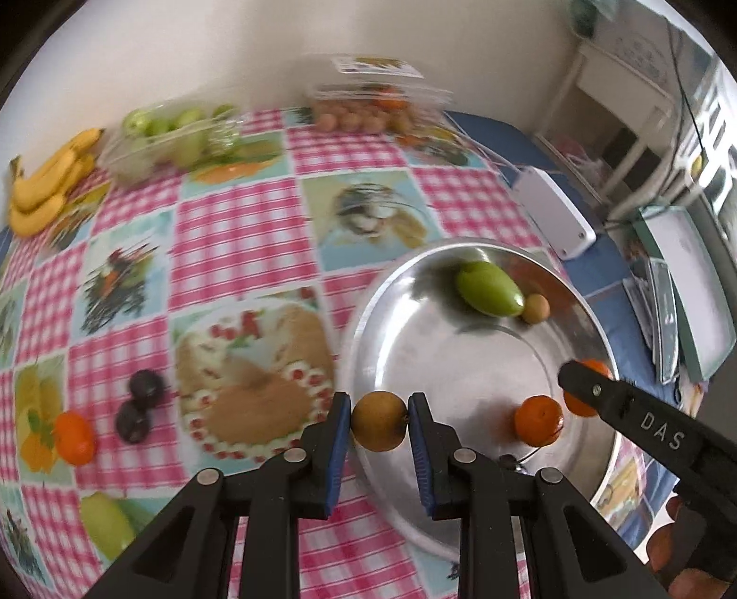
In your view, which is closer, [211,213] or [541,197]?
[211,213]

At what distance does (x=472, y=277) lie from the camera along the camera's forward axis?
7.83 inches

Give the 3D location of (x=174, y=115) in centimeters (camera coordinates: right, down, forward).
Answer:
(-25.7, -25.2, 26.3)

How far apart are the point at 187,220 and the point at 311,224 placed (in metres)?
0.119

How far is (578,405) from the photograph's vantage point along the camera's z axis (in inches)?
5.10

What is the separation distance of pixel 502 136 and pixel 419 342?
0.432m

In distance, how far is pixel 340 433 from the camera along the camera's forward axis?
0.088 metres

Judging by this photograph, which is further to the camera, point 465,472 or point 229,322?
point 229,322

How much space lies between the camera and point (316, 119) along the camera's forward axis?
30.9cm

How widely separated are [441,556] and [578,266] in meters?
0.323

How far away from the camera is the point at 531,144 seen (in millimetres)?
432

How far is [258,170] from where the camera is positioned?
0.261 m

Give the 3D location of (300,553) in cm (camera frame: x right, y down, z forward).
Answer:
(-4.2, 14.8, 11.8)

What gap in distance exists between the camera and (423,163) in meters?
0.303

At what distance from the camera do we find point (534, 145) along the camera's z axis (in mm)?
431

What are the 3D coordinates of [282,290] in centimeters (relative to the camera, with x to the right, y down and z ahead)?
(-6.2, -0.7, 20.2)

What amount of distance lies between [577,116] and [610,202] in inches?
9.17

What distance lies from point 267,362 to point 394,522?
0.123 metres

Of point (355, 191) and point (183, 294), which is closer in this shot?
point (183, 294)

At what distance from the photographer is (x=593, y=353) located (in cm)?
19.2

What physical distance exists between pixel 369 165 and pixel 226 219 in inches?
6.08

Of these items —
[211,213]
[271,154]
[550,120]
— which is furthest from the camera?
[550,120]

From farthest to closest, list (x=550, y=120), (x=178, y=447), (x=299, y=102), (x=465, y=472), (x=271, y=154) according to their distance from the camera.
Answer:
(x=550, y=120), (x=299, y=102), (x=271, y=154), (x=178, y=447), (x=465, y=472)
